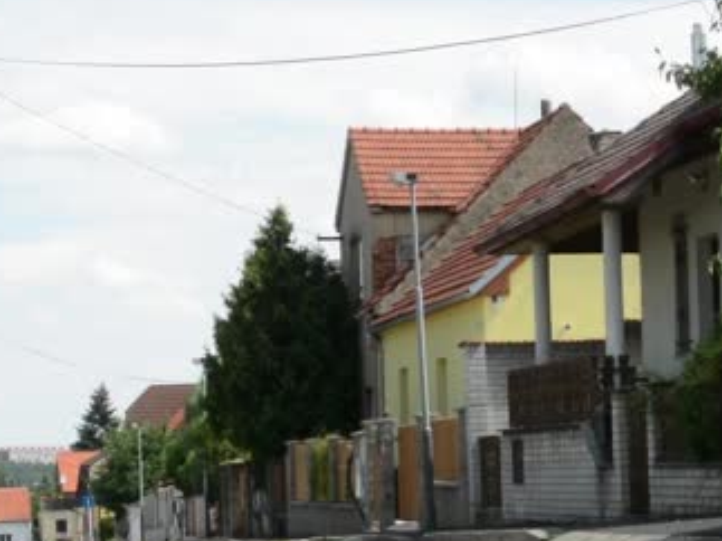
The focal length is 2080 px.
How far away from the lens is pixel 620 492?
1008 inches

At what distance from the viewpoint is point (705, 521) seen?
20.7 meters

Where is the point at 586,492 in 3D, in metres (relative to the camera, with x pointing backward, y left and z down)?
(-26.86, -2.93, 2.89)

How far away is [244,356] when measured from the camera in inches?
1986

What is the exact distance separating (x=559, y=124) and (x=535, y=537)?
25355 mm

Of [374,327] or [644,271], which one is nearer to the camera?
[644,271]

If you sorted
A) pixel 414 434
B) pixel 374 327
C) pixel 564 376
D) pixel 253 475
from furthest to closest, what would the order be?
pixel 253 475, pixel 374 327, pixel 414 434, pixel 564 376

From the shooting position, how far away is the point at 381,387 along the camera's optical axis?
47.4 metres

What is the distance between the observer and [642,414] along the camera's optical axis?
25.2 meters

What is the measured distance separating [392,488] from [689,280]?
10.2m

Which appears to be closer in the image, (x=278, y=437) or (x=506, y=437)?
(x=506, y=437)

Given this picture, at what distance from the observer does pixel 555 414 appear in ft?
93.0

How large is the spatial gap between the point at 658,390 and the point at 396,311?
19859 millimetres

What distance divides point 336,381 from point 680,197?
2332 cm

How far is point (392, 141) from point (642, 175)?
2470cm

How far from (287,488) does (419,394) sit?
7.18m

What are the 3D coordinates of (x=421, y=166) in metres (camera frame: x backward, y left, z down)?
(-49.27, -1.43, -2.46)

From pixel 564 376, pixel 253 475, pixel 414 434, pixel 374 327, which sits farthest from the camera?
pixel 253 475

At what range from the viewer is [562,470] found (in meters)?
28.0

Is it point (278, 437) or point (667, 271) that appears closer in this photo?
point (667, 271)

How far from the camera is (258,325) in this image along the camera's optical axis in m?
50.6

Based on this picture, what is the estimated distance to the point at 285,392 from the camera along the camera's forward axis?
166 ft

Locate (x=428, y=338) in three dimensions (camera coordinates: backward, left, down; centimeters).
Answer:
(-4340, -140, 143)
